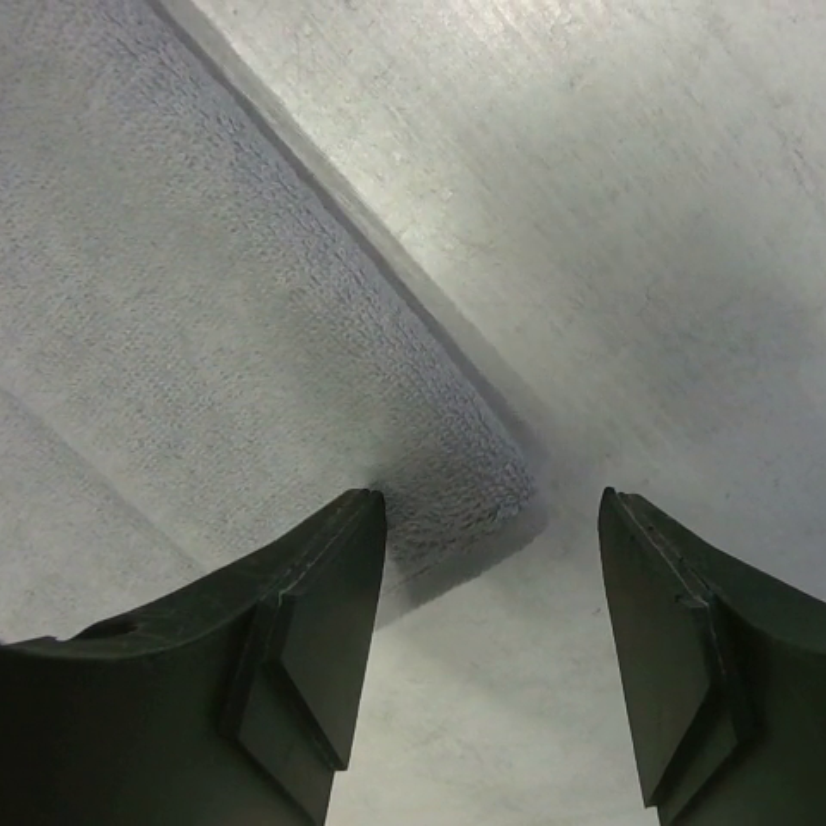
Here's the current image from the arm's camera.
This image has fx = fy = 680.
required lateral move for the grey towel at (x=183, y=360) = left
gripper advance to level with the grey towel (m) = 0.030
